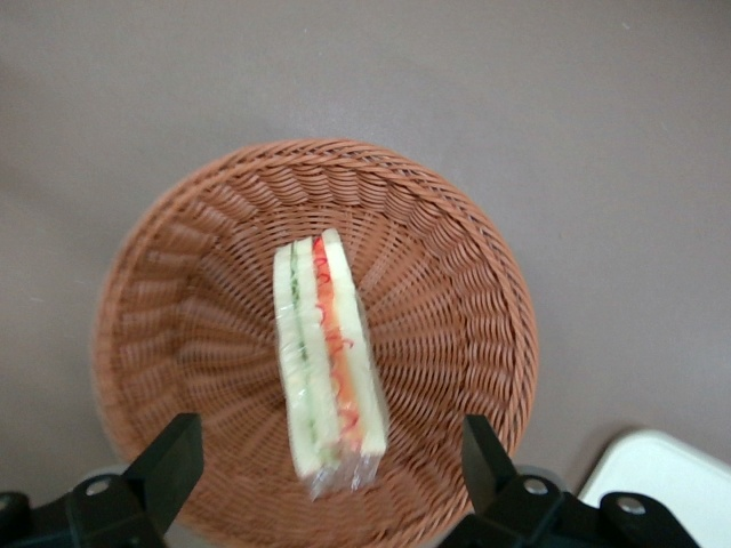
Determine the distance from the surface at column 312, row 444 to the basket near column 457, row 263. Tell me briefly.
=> approx 0.158m
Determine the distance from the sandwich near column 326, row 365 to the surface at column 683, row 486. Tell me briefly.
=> approx 0.336m
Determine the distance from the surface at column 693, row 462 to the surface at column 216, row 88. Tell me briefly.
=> approx 0.482m
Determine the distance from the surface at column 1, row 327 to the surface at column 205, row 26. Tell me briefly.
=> approx 0.273m
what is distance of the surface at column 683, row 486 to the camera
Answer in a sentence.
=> The camera is 0.368m from the surface at column 683, row 486.
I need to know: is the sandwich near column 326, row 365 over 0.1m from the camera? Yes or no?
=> yes
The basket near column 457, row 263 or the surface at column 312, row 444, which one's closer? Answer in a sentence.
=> The surface at column 312, row 444 is nearer the lens.
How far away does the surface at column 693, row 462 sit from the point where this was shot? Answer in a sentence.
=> That's 0.365m.
